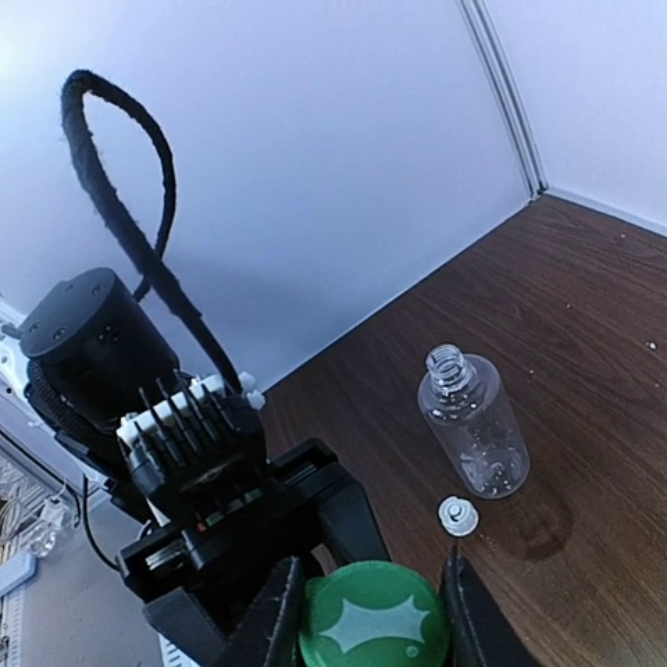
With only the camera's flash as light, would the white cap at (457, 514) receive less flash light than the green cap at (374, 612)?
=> yes
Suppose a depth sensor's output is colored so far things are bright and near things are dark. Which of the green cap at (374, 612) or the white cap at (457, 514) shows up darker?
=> the green cap
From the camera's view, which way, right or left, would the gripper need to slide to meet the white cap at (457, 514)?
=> right
